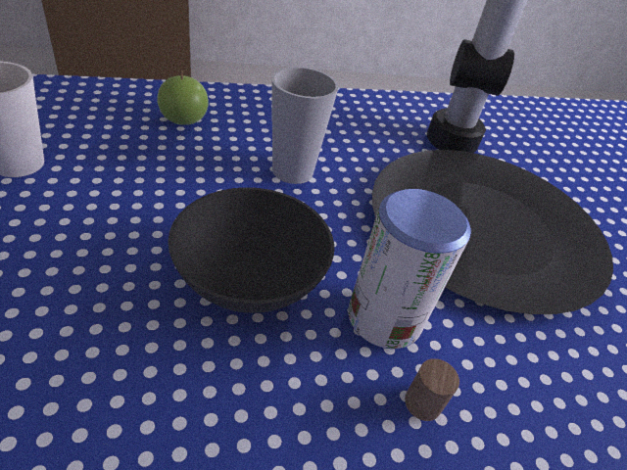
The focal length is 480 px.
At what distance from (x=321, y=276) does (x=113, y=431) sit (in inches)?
7.12

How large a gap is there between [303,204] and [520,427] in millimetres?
253

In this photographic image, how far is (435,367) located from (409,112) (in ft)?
1.516

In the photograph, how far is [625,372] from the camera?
0.414 m

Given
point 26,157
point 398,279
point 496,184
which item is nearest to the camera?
point 398,279

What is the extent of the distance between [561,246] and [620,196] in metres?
0.178

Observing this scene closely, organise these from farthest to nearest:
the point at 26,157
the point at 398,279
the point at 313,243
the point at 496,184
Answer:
the point at 496,184, the point at 26,157, the point at 313,243, the point at 398,279

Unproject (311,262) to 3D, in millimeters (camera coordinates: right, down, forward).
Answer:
(-2, 25, 426)

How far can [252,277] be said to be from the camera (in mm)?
425

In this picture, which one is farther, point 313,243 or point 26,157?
point 26,157

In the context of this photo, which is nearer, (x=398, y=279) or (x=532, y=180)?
(x=398, y=279)

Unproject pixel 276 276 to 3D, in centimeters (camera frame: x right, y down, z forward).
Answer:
(-3.3, 3.8, 43.0)

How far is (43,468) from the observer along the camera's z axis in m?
0.295

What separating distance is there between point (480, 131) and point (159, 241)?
0.426 m

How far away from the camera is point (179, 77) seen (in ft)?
1.861

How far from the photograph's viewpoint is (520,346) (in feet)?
1.371

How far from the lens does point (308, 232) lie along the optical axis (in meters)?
0.440

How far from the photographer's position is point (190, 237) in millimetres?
418

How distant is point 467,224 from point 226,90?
456 millimetres

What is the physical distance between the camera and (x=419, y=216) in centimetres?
33.2

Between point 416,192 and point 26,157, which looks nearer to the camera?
point 416,192

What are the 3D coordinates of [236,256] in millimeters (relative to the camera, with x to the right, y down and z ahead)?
(-71, 20, 442)

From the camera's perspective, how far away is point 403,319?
36.4 centimetres
